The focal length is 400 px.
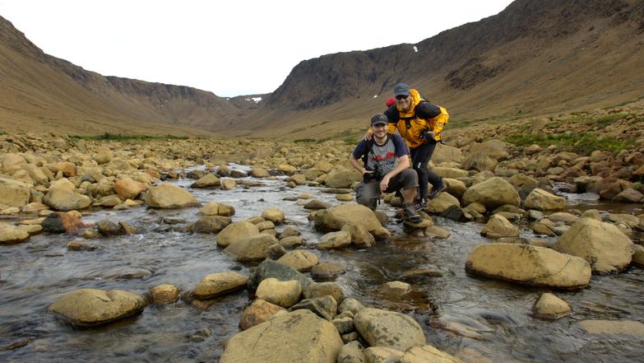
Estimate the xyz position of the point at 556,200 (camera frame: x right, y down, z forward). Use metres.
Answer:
(5.59, 0.45, 9.44)

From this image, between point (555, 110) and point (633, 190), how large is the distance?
4786 centimetres

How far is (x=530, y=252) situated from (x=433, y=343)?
230 cm

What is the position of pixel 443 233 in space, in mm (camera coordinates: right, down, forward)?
(2347, 999, 7639)

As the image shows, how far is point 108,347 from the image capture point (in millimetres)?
3859

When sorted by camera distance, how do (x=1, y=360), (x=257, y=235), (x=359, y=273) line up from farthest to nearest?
(x=257, y=235) → (x=359, y=273) → (x=1, y=360)

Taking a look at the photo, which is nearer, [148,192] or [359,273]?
[359,273]

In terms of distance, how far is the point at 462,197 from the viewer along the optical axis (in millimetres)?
10184

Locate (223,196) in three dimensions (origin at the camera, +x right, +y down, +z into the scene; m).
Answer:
(-3.33, 0.50, 13.36)

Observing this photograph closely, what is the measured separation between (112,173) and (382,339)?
14.3 metres

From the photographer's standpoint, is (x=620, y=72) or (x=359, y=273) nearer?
(x=359, y=273)

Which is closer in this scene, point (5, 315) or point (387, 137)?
point (5, 315)

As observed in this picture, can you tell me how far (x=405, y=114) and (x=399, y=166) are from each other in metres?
1.23

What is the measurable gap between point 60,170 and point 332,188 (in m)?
9.55

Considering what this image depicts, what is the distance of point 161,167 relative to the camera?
2082 cm

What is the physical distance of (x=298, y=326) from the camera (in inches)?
147

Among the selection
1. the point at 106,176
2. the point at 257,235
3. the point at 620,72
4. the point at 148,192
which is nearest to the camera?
the point at 257,235

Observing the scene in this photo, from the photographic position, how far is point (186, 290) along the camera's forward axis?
521 cm

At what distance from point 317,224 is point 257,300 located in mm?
4065

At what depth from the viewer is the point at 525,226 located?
26.6 feet

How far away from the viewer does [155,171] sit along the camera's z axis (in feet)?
59.0

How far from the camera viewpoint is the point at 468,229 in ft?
26.8

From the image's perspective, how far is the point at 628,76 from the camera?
5607 centimetres
